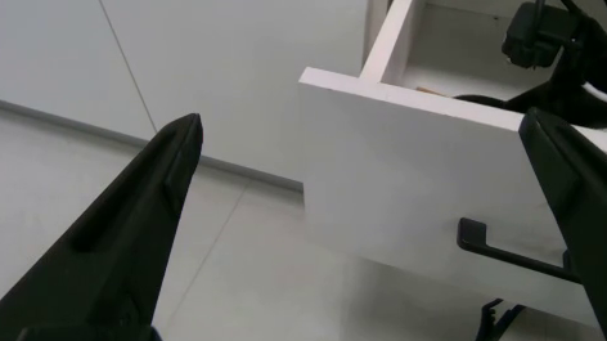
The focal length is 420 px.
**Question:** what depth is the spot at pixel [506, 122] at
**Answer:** 234 mm

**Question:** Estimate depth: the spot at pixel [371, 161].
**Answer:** 298 mm

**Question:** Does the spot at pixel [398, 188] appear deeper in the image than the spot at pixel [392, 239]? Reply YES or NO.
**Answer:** NO

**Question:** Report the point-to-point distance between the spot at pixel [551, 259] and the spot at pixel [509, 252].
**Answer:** 38 mm

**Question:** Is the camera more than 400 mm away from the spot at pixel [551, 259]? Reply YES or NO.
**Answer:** NO

